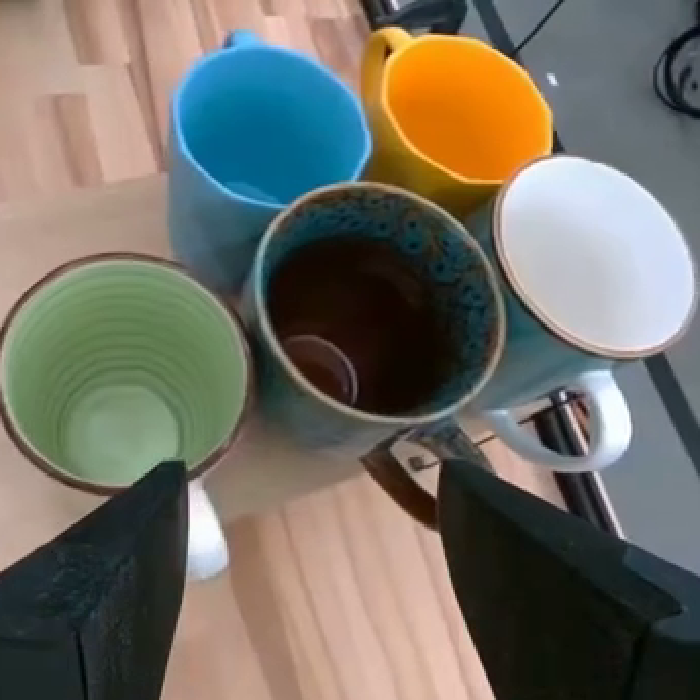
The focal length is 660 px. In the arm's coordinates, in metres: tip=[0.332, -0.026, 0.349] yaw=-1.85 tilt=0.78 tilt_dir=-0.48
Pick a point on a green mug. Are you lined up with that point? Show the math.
Green mug: at (121, 378)
Going straight down, the gripper lands at: (192, 591)
Error right in the picture ~ -0.038 m
Error up in the picture ~ 0.071 m
Picture right, in the arm's axes = (cos(yaw), sin(yaw)) = (cos(-1.85), sin(-1.85)) = (-0.276, -0.961)
Picture up, in the arm's axes = (-sin(yaw), cos(yaw)) = (0.961, -0.276)
Move = error right * picture right + error up * picture up = -0.038 * (-0.276, -0.961) + 0.071 * (0.961, -0.276) = (0.079, 0.017) m
Goal = tip + move = (0.332, -0.026) + (0.079, 0.017) = (0.411, -0.009) m
Distance to move = sqrt(0.079**2 + 0.017**2) = 0.081 m
Lined up (within 0.02 m)? 0.081 >= 0.02, so no
